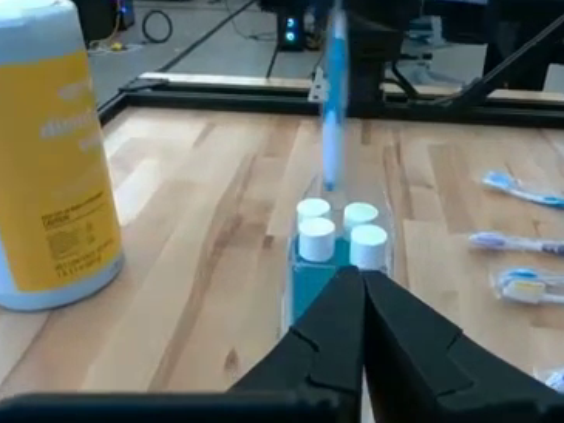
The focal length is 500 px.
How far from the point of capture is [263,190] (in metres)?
0.561

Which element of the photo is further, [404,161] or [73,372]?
[404,161]

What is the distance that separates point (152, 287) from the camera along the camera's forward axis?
0.422 metres

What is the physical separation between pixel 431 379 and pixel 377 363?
27 mm

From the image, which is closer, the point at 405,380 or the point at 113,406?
the point at 113,406

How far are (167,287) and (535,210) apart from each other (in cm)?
38.1

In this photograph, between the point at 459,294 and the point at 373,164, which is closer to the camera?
the point at 459,294

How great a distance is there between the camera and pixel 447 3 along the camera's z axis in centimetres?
35.0

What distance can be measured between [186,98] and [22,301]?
0.464 metres

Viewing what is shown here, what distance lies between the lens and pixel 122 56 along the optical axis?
3.826m

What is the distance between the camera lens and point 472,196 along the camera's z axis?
1.784ft

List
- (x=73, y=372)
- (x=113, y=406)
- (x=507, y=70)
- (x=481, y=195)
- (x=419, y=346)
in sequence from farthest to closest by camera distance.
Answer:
1. (x=507, y=70)
2. (x=481, y=195)
3. (x=73, y=372)
4. (x=419, y=346)
5. (x=113, y=406)

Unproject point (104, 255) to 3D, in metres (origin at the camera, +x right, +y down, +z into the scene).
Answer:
(-0.142, 0.035, 0.414)

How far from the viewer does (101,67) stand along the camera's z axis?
11.797 ft

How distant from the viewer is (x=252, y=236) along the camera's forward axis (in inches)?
19.09

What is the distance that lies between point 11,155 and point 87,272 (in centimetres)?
11.1

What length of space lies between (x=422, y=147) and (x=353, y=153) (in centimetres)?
9.7

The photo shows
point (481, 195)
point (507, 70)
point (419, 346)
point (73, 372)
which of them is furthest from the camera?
point (507, 70)

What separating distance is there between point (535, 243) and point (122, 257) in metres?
0.376

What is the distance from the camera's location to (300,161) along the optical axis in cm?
62.7

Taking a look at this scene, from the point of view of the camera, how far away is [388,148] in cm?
65.6

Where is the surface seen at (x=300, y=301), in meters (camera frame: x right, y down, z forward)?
(0.013, 0.060, 0.336)

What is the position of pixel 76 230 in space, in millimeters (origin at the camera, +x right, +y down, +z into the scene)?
(-153, 14, 385)
